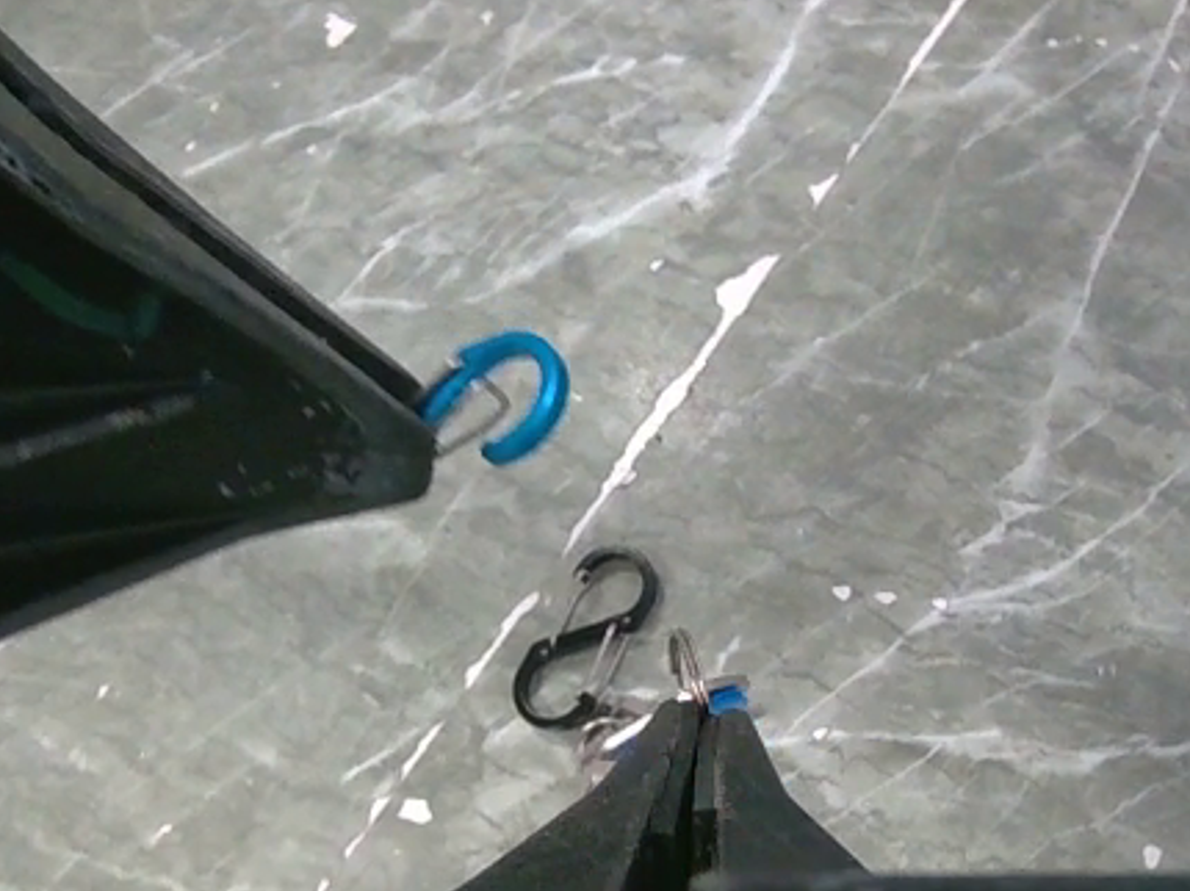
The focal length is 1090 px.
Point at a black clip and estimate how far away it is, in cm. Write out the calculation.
Location: (604, 632)
Endpoints: (542, 729), (631, 551)
Size in pixels = √((631 - 542)² + (729 - 551)²) = 199 px
Actual size ≈ 5.1 cm
Depth = focal length × actual size / size in pixels = 1090 × 5.1 / 199 = 27.9 cm
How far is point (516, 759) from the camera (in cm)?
27.6
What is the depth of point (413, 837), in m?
0.28
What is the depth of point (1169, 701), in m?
0.25
